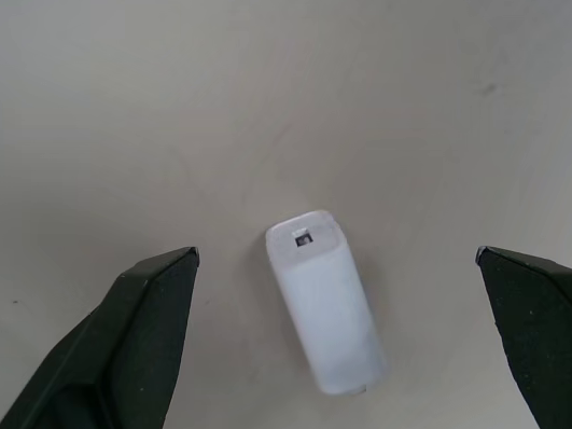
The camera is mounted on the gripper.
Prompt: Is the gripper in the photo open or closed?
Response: The gripper is open.

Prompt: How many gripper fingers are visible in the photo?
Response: Two gripper fingers are visible.

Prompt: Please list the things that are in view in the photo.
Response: The photo shows a white, block-shaped object with a small opening at one end, a pale surface beneath it, and the dark fingers of a gripper.

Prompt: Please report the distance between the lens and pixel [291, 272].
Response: 4.5 inches

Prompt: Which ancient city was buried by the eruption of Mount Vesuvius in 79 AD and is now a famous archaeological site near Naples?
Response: The city was Pompeii.

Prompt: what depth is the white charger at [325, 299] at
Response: 4.6 inches

